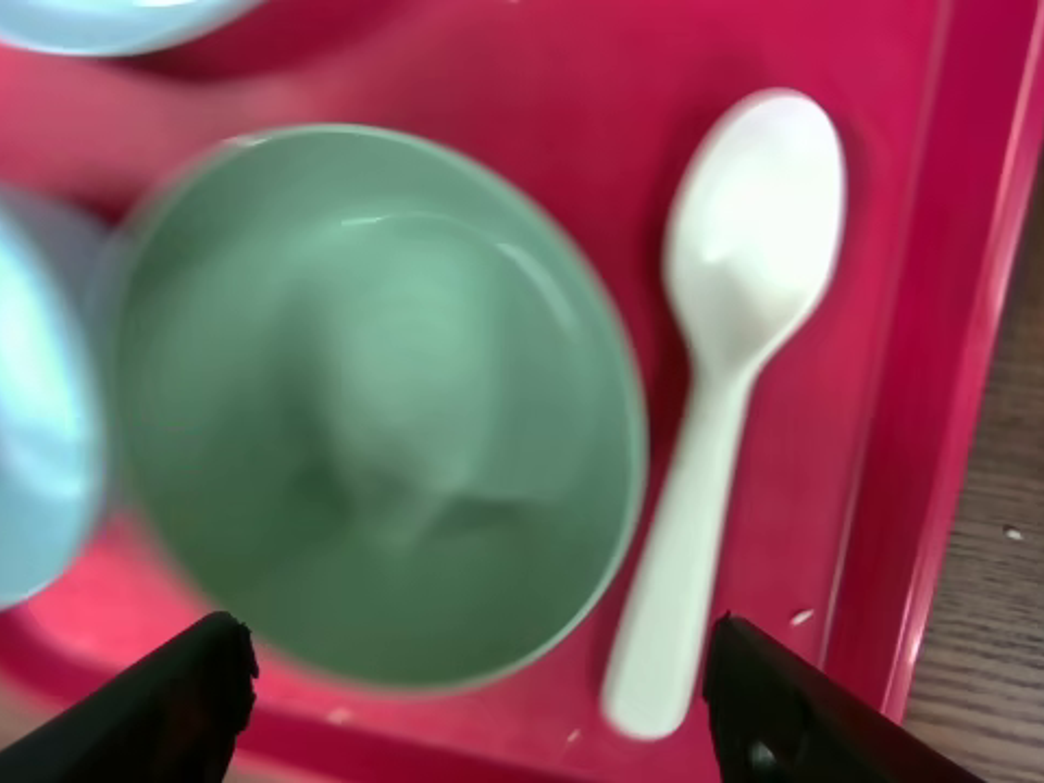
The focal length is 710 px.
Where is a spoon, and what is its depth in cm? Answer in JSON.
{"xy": [757, 205], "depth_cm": 14.4}
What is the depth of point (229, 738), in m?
0.092
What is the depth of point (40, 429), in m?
0.226
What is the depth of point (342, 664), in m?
0.158
